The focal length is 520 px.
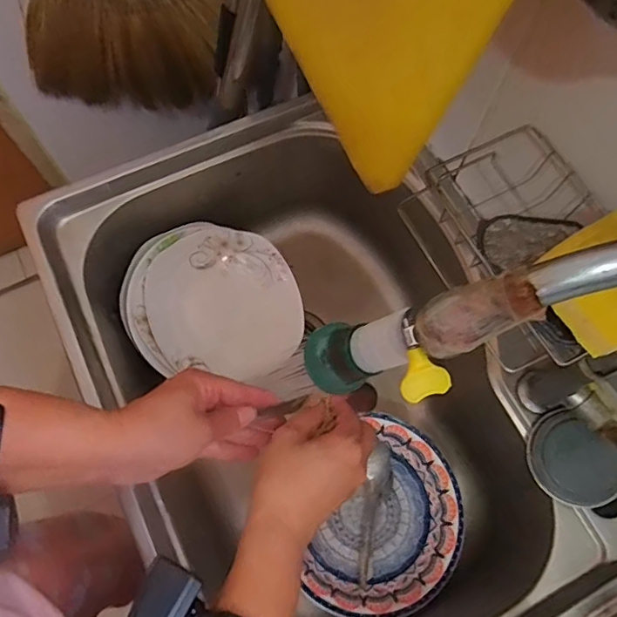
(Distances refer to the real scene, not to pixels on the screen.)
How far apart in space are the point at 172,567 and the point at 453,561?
13.42 inches

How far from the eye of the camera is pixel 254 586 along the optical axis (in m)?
0.305

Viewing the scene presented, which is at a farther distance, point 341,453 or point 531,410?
point 531,410

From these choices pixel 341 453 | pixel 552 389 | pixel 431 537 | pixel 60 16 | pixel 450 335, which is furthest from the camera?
pixel 60 16

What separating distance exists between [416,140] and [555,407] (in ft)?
0.976

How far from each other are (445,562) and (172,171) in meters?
0.510

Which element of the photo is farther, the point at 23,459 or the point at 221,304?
the point at 221,304

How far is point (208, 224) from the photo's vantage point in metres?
0.637

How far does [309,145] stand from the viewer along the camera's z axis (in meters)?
0.621

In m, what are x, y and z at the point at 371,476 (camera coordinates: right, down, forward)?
(0.075, 0.198, 0.608)

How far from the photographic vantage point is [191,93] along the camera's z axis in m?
0.941

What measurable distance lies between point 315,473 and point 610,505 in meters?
0.285

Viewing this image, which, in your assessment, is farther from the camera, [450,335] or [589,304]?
[589,304]

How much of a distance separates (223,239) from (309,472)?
358mm

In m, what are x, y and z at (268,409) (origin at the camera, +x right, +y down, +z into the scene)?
(-0.032, 0.082, 0.422)

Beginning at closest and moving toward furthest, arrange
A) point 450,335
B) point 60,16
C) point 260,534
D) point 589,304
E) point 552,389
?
1. point 450,335
2. point 589,304
3. point 260,534
4. point 552,389
5. point 60,16

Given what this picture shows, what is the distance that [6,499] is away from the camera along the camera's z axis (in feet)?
0.952

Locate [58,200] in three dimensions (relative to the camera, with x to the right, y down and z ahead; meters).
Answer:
(-0.260, -0.113, 0.537)

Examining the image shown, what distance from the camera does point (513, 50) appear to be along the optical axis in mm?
405

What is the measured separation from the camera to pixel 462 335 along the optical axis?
227 millimetres

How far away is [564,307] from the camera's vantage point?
30.1 centimetres

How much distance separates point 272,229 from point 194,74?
384mm

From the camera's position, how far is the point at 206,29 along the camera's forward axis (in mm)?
833
